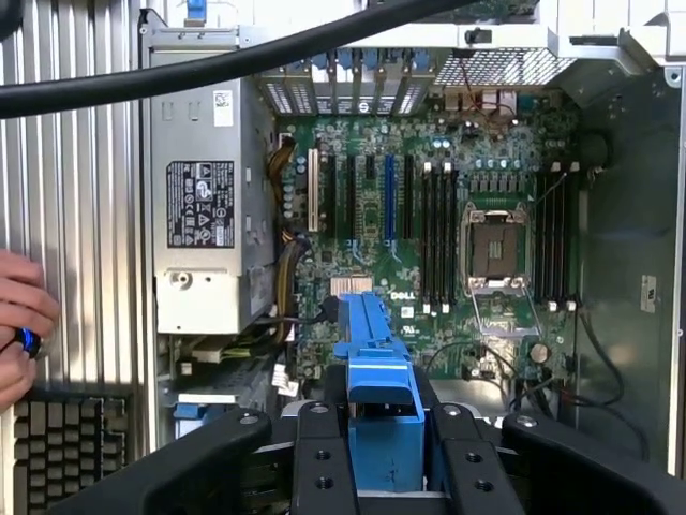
closest to lens, the point at (54, 467) or the point at (295, 89) = point at (295, 89)
distance camera to the point at (394, 73) (centimeters) = 34.9
greater camera distance (the point at (572, 346), the point at (172, 156)) = point at (572, 346)
viewer distance to the point at (236, 403) (centimeters) = 32.9
camera range to the point at (427, 196) (centimeters) = 45.6
